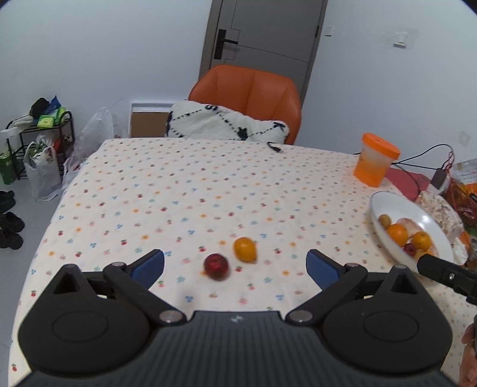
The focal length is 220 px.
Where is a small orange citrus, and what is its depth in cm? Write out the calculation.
Pixel: (245, 249)
Edge pixels: (245, 237), (245, 262)
Span in pixels = 262 − 237 = 25 px
Actual span ≈ 2.8 cm
Depth = focal length × actual span / span in pixels = 220 × 2.8 / 25 = 24.6 cm
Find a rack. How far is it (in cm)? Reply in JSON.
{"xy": [60, 133], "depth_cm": 117.6}
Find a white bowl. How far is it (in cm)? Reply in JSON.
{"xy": [396, 208], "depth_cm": 35.8}
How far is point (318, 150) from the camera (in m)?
0.580
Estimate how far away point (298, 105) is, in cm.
83.2
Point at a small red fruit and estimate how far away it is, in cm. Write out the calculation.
Pixel: (217, 266)
Edge pixels: (203, 267), (229, 267)
Span in pixels = 229 − 203 = 26 px
Actual span ≈ 2.5 cm
Depth = focal length × actual span / span in pixels = 220 × 2.5 / 26 = 21.2 cm
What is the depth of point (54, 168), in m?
1.133
